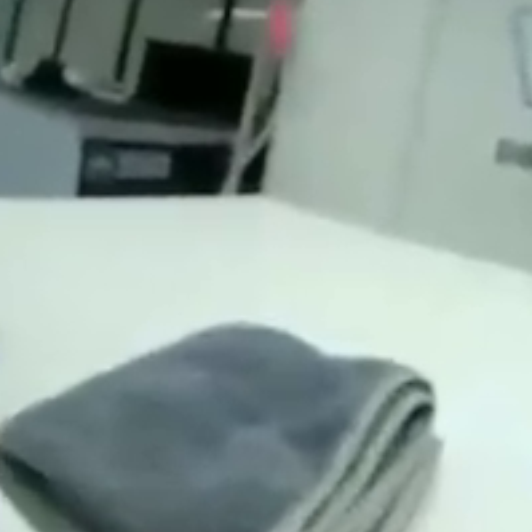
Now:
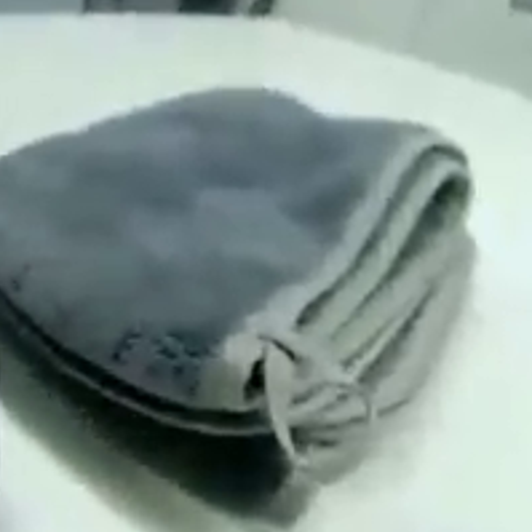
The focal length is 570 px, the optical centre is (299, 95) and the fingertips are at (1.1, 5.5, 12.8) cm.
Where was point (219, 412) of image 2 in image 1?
out of view
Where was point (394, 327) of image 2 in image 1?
[367, 525]
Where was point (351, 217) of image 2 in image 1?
[339, 448]
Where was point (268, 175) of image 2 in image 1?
[275, 410]
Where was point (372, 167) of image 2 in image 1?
[358, 402]
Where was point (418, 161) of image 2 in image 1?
[394, 395]
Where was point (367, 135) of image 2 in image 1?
[355, 370]
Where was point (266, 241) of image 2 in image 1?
[273, 471]
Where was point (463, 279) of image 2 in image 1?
[429, 476]
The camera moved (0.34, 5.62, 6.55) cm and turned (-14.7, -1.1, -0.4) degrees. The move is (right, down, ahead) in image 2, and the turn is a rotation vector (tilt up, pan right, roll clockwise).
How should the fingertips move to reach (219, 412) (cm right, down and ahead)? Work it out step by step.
In image 1: out of view, so can't triangulate
Depth by eye: about 11.9 cm
Right of the camera: about -1.9 cm
Down from the camera: about 7.5 cm
From the fingertips = (right, down, depth) - fingertips = (-1.9, 7.5, 11.9) - (1.1, 5.5, 12.8) = (-3.0, 2.0, -0.9) cm
Would closing now pinch that exact spot? no
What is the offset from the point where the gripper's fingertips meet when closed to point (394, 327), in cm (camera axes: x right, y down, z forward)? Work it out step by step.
In image 1: (367, 525)
Lens distortion: too large to triangulate
Depth by eye: about 16.7 cm
Right of the camera: about 3.0 cm
Down from the camera: about 7.3 cm
From the fingertips = (right, down, depth) - fingertips = (3.0, 7.3, 16.7) - (1.1, 5.5, 12.8) = (1.9, 1.8, 3.9) cm
Would closing now pinch that exact spot? no
